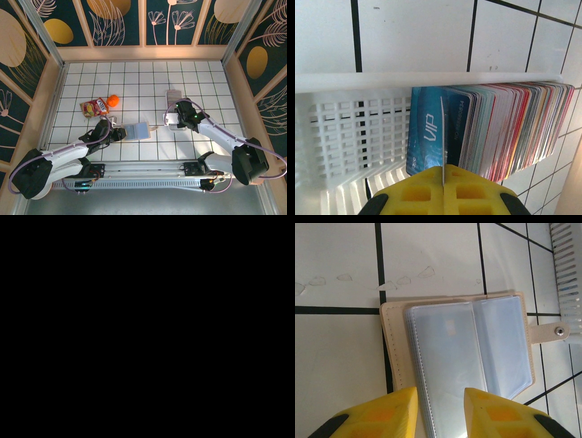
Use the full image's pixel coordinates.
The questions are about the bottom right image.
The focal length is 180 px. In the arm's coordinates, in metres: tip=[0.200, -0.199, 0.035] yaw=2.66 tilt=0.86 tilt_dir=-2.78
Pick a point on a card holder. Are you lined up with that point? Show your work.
Card holder: pixel (451, 357)
Going straight down, the gripper lands at: (422, 390)
Error right in the picture ≈ 0.023 m
Error up in the picture ≈ 0.021 m
Picture right, in the arm's axes = (cos(yaw), sin(yaw)) = (cos(2.66), sin(2.66)) = (-0.886, 0.463)
Picture up, in the arm's axes = (-sin(yaw), cos(yaw)) = (-0.463, -0.886)
Move = error right · picture right + error up · picture up = 0.023 · (-0.886, 0.463) + 0.021 · (-0.463, -0.886) = (-0.030, -0.008) m
New position = tip + move = (0.200, -0.199) + (-0.030, -0.008) = (0.170, -0.207) m
Distance to move = √((-0.030)² + (-0.008)²) = 0.031 m
Lined up (within 0.02 m)? 0.031 ≥ 0.02, so no
